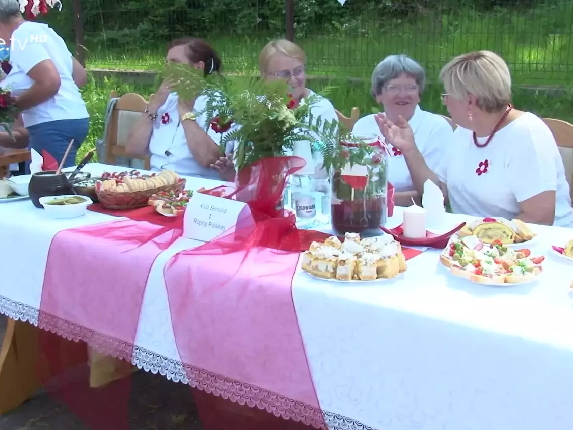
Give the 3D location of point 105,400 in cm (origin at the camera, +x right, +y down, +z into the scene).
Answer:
(-57, 58, 212)

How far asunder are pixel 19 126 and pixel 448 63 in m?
2.78

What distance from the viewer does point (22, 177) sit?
2492 millimetres

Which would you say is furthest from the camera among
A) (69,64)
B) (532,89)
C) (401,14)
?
(401,14)

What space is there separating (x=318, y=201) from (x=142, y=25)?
5.50 m

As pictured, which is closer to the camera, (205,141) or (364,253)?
(364,253)

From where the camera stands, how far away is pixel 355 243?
158 cm

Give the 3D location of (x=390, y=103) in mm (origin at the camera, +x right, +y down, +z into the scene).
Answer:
(453, -483, 2954)

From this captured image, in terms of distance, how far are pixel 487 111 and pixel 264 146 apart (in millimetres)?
895

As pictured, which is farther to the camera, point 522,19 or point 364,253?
point 522,19

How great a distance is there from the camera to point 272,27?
655 cm

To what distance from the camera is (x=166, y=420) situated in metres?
2.41

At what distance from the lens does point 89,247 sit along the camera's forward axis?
1804mm

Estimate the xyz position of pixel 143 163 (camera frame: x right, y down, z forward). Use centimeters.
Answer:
(-80, -29, 377)

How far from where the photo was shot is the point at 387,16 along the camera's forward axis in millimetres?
6171

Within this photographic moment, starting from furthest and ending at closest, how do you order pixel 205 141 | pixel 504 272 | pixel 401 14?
pixel 401 14 > pixel 205 141 > pixel 504 272

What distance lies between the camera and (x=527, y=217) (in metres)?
2.23

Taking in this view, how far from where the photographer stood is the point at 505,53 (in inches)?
207

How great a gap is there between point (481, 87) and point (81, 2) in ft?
19.1

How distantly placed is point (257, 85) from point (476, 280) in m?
0.75

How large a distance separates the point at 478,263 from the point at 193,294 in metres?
0.65

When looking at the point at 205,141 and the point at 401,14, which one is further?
the point at 401,14

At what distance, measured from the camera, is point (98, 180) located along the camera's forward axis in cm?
229
